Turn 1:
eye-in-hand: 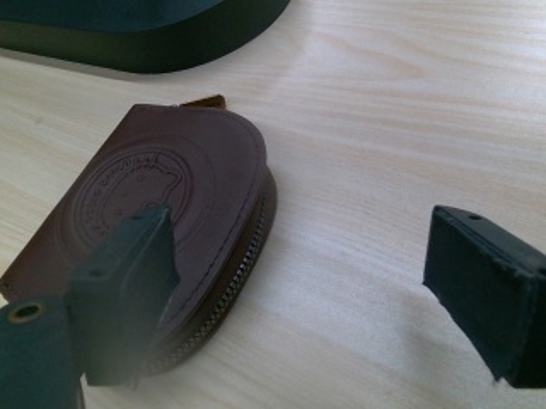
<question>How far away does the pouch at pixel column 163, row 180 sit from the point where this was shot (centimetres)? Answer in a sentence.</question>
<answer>The photo places the pouch at pixel column 163, row 180 at a depth of 14.5cm.</answer>
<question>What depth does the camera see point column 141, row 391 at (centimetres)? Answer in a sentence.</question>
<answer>In camera coordinates, point column 141, row 391 has a depth of 13.2cm.</answer>
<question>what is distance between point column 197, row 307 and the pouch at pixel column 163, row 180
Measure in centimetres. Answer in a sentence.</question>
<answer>Between point column 197, row 307 and the pouch at pixel column 163, row 180, the distance is 5.5cm.</answer>
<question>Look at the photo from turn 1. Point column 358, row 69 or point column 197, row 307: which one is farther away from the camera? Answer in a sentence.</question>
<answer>Between point column 197, row 307 and point column 358, row 69, the one that lies farther from the camera is point column 358, row 69.</answer>
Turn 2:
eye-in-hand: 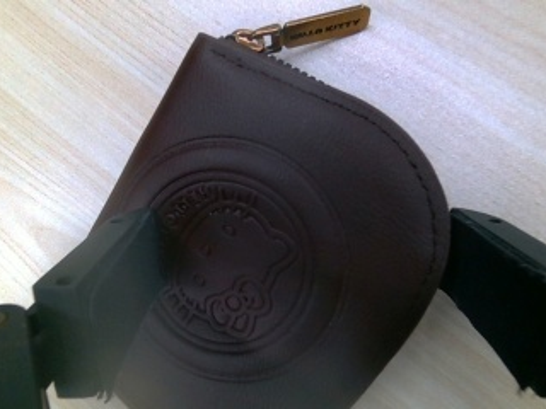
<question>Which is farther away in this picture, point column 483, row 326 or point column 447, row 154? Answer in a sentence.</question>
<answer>Measured from the camera, the farther of point column 483, row 326 and point column 447, row 154 is point column 447, row 154.</answer>
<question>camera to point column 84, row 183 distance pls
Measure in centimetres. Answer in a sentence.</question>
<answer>Looking through the camera, point column 84, row 183 is about 12.9cm away.</answer>
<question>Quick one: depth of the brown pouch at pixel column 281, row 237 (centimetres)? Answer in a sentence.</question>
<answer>The brown pouch at pixel column 281, row 237 sits 9.0cm from the camera.</answer>
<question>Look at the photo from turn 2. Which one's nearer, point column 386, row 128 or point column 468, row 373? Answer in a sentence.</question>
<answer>Of point column 386, row 128 and point column 468, row 373, the lower depth value goes to point column 386, row 128.</answer>
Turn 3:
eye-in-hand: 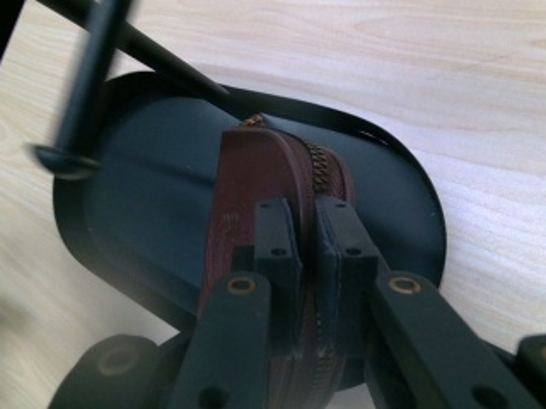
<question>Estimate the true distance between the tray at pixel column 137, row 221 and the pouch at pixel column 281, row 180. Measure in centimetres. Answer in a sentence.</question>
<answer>The pouch at pixel column 281, row 180 lies at a distance from the tray at pixel column 137, row 221 of about 20.7cm.</answer>
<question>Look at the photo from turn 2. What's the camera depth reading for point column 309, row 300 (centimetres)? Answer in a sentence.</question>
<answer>Point column 309, row 300 lies at roughly 9.1cm from the camera.</answer>
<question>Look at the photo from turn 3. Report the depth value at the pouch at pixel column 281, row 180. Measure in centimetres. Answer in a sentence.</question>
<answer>As far as I can tell, the pouch at pixel column 281, row 180 is 11.5cm from the camera.</answer>
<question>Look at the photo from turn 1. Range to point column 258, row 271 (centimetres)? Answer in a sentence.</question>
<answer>The camera sees point column 258, row 271 at a depth of 14.6cm.</answer>
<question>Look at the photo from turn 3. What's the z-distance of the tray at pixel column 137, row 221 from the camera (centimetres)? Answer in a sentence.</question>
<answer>The depth of the tray at pixel column 137, row 221 is 29.0cm.</answer>
